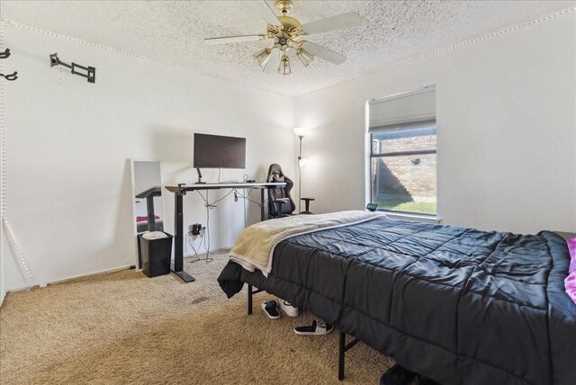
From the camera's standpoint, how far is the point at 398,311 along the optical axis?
1201 mm

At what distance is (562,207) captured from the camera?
247 centimetres

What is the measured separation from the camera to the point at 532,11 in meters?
2.40

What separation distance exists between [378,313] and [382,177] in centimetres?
295

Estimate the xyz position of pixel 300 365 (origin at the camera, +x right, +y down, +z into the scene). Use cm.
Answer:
(7, 101, 159)

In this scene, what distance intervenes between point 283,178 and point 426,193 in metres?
2.06

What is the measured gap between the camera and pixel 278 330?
6.36 ft

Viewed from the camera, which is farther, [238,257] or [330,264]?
[238,257]

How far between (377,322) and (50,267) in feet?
10.7

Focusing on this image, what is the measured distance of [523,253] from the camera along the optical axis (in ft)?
5.17

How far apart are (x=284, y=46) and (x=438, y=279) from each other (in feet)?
6.75

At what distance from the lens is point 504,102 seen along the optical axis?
2758 millimetres

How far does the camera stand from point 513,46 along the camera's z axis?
2680mm

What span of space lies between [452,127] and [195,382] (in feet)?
11.2

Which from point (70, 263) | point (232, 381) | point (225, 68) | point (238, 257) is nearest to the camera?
point (232, 381)

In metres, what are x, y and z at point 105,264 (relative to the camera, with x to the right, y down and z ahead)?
(-2.10, 0.82, 3.13)

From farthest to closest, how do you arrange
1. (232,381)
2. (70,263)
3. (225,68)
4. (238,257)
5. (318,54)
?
(225,68) → (70,263) → (318,54) → (238,257) → (232,381)

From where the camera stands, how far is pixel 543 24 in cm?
252

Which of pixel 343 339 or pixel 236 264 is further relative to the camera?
pixel 236 264

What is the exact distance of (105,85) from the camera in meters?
3.09

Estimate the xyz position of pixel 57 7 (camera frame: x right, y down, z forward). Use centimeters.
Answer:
(-198, -159, 234)

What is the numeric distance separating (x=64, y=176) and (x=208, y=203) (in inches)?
64.6
